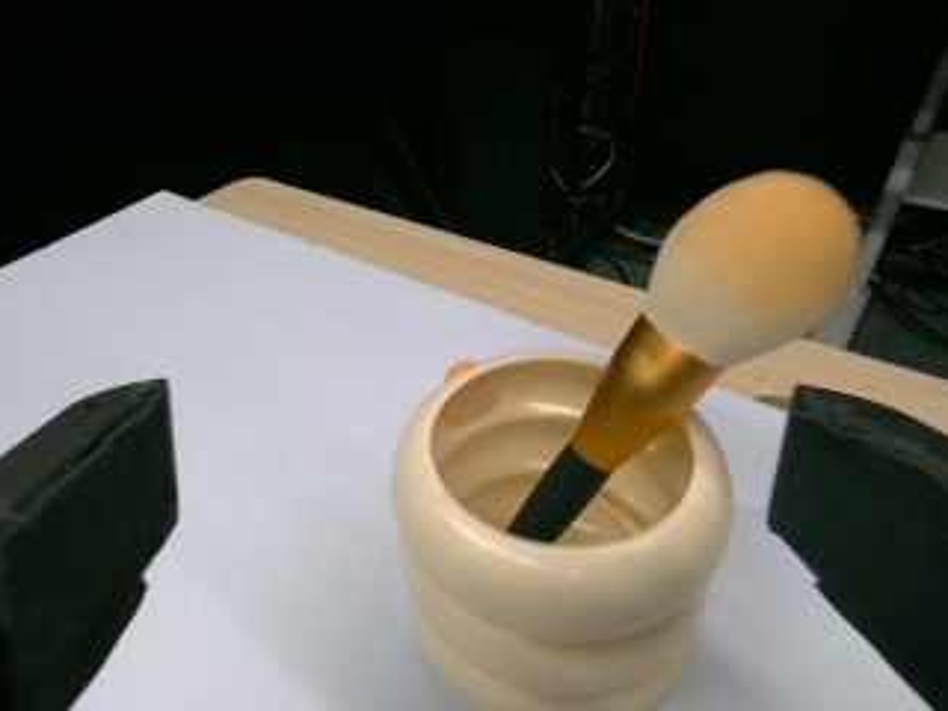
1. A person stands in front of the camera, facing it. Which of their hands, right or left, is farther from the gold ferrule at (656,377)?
right
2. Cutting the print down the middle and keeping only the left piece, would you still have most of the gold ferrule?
no
